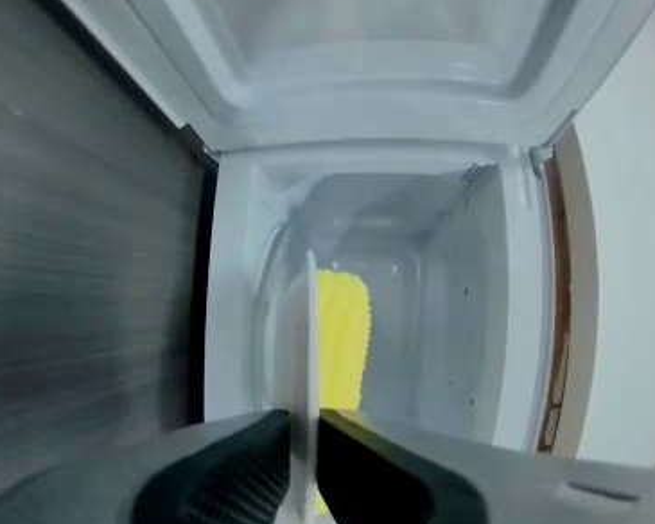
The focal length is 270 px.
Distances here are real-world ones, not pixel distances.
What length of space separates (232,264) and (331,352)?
9.0 cm

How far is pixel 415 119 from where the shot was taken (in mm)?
152

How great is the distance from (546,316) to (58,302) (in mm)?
268

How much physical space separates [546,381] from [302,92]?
236 mm

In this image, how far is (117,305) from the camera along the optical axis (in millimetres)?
114

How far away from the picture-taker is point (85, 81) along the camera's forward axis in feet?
0.280

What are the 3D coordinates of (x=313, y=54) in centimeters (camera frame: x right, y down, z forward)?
(-0.5, -10.3, 11.8)

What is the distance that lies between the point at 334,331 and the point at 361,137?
122 mm

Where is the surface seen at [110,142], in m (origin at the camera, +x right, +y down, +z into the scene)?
(-0.107, -0.062, 0.107)

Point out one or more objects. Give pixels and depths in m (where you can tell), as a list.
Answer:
- plate (307, 365)
- corn (343, 340): 0.146 m

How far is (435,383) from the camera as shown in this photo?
33.9cm

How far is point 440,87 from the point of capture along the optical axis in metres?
0.130

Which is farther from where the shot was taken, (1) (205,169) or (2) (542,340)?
(1) (205,169)

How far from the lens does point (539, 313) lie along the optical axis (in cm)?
15.4

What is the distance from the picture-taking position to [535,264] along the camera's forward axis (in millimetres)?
159

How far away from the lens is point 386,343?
43.0 centimetres

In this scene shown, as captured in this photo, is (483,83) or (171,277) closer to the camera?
(483,83)

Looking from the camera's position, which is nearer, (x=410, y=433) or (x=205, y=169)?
(x=410, y=433)
